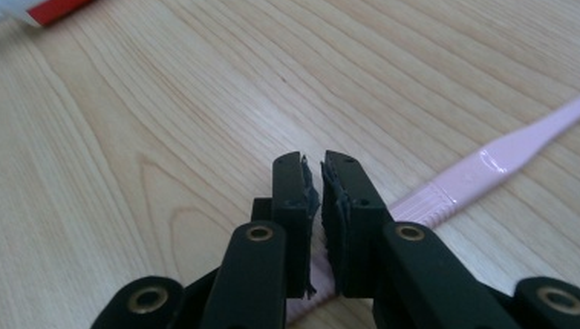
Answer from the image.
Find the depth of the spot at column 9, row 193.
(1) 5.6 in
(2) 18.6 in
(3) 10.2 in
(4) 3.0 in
1
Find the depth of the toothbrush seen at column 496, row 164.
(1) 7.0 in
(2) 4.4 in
2
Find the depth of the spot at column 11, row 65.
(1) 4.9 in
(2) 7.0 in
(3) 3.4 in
2
